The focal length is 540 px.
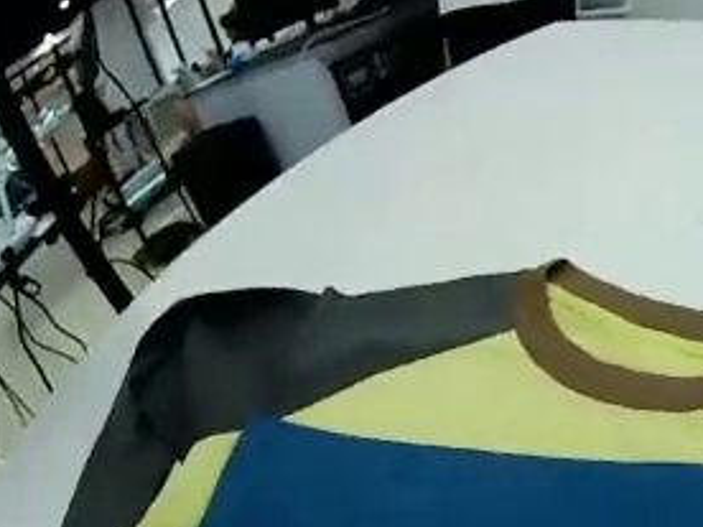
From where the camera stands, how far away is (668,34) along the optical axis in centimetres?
63.5

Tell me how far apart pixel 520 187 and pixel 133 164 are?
4941mm

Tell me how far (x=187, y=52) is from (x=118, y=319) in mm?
5817

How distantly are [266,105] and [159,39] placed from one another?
4407mm

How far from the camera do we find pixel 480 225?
0.340m

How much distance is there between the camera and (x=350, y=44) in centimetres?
192.5

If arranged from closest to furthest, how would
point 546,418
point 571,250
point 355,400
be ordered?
1. point 546,418
2. point 355,400
3. point 571,250

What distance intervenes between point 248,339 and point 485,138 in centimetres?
27.5

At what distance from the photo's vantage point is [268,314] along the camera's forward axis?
13.04 inches

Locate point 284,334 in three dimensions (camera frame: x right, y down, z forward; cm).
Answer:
(-4.0, 4.0, 31.6)

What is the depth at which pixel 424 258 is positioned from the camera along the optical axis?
33.3cm

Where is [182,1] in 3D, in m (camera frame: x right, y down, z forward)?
(-2.023, -2.810, 5.108)

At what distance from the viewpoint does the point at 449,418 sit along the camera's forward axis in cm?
21.5

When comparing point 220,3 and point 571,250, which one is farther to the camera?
point 220,3

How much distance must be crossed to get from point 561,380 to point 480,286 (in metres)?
0.087

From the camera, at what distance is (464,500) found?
177mm

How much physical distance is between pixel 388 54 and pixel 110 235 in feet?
10.285

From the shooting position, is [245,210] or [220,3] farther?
[220,3]

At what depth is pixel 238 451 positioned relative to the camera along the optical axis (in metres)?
0.252

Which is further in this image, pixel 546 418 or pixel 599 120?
pixel 599 120

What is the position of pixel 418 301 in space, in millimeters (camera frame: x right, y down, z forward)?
(37, 21, 293)

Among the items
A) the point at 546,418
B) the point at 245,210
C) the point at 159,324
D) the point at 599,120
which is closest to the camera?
the point at 546,418

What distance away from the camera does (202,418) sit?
0.945 ft
